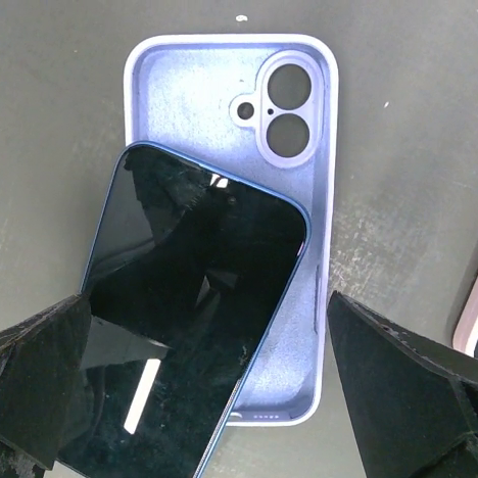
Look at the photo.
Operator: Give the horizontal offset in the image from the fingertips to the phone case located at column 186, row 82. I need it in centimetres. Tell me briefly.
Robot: 0.8 cm to the left.
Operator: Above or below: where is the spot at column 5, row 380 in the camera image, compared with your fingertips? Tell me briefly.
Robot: The spot at column 5, row 380 appears below the fingertips in the camera image.
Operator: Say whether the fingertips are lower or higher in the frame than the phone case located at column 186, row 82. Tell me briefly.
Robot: In the frame, the fingertips appear lower than the phone case located at column 186, row 82.
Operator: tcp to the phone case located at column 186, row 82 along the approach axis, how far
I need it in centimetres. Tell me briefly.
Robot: 6.4 cm more.
